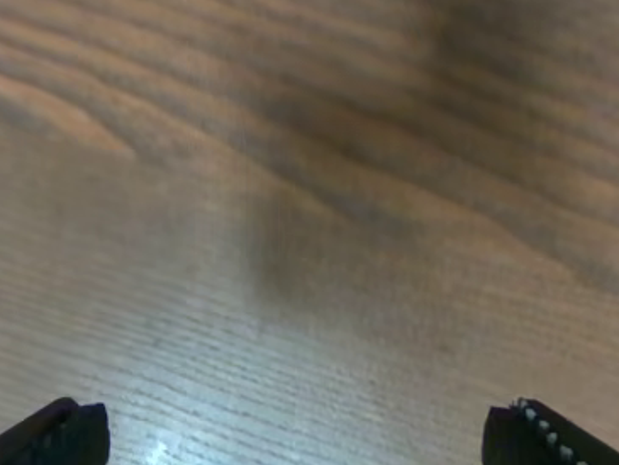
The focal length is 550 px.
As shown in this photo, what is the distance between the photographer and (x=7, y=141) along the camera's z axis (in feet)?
0.647

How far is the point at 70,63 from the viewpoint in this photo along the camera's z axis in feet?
0.650

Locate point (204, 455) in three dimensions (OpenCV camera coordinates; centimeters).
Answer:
(-3.7, 7.9, 19.3)

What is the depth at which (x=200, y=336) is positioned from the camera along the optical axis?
0.637 feet

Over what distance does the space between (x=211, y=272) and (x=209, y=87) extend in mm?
66

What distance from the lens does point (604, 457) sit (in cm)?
7.5

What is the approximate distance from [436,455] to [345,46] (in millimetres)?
148

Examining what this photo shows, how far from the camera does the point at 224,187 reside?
0.642 ft

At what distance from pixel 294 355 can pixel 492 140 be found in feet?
0.338

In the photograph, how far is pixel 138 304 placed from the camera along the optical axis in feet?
0.639

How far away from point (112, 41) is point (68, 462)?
6.20 inches

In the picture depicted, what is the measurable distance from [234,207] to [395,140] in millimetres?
62

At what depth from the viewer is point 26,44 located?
0.651 ft

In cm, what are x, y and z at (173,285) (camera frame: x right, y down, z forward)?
(-4.8, 1.9, 19.5)

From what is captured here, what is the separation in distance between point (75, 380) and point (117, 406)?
0.058ft

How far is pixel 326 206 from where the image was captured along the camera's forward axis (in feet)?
0.640

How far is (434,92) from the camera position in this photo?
0.196m

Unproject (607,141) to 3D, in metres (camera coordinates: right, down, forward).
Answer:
(0.105, -0.032, 0.195)
